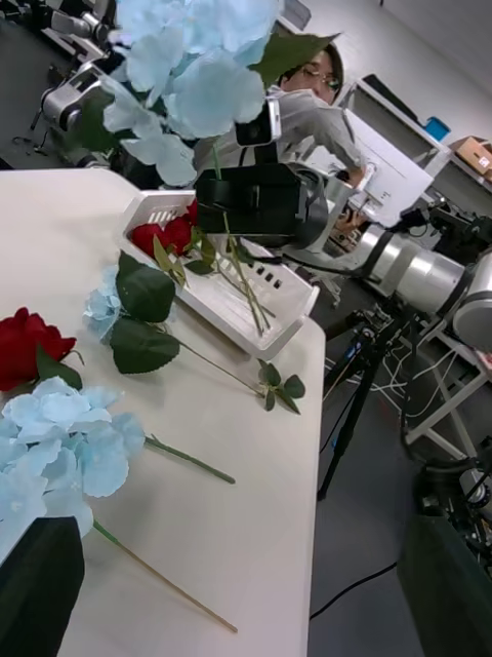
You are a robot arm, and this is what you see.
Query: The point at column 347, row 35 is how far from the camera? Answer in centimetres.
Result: 498.4
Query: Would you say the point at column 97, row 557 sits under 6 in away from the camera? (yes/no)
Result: No.
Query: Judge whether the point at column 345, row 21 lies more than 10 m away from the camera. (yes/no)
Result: No.
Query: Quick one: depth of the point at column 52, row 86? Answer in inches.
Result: 161.2
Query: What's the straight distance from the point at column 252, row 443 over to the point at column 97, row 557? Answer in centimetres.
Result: 26.7
